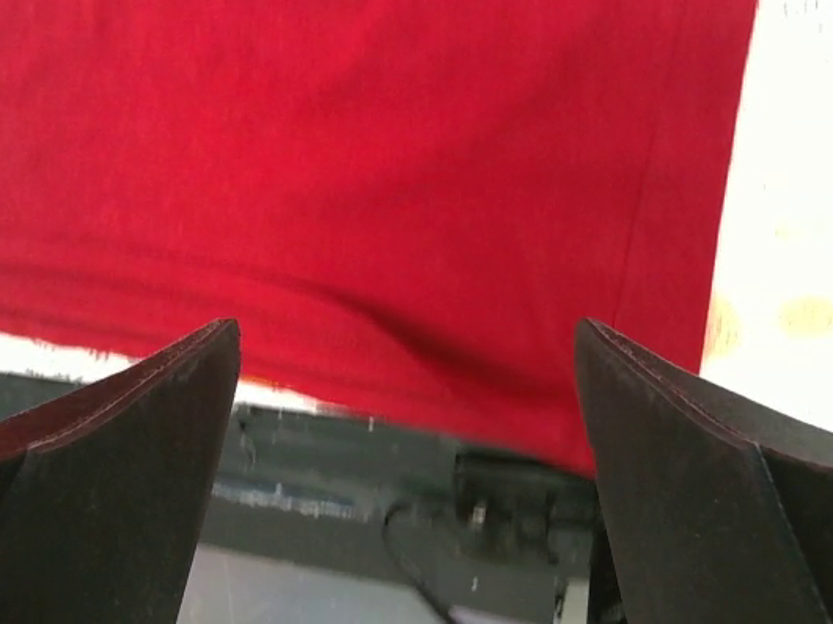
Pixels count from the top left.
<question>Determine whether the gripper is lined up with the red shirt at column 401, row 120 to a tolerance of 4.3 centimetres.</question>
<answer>yes</answer>
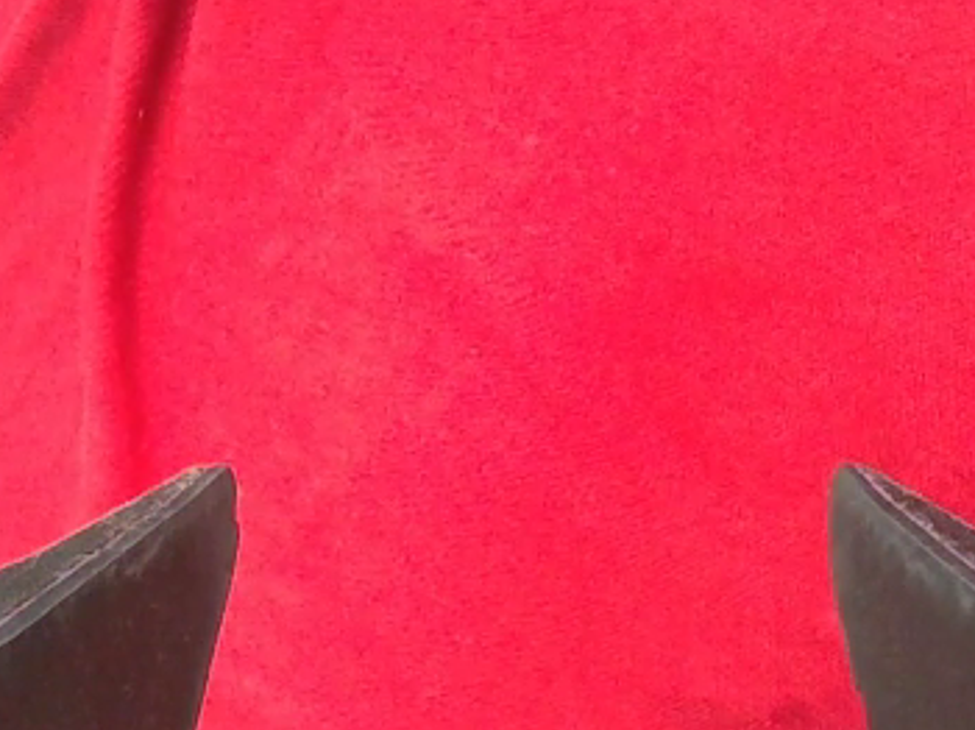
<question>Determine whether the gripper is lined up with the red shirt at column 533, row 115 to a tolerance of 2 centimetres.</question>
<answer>no</answer>
